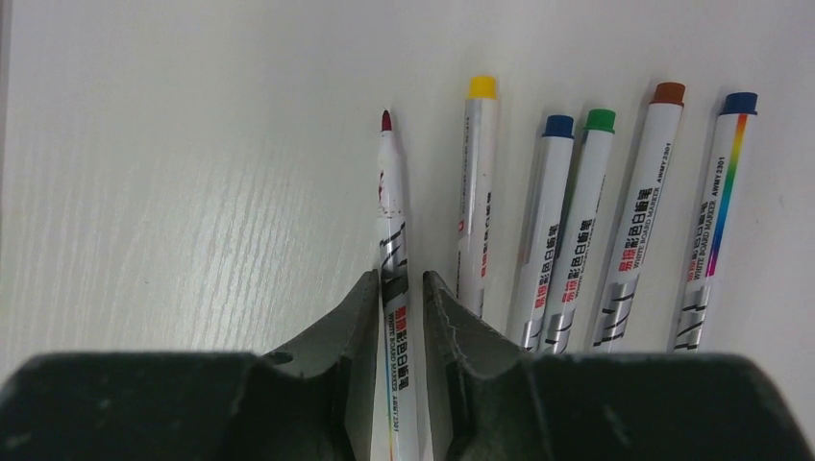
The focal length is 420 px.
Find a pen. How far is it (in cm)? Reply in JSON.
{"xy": [663, 115], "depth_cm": 14.1}
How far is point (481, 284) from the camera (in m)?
0.15
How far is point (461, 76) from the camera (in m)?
0.15
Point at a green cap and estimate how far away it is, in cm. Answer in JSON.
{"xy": [601, 115], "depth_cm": 14.1}
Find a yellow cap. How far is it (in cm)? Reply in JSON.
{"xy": [482, 84], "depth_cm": 14.0}
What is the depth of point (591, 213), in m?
0.14
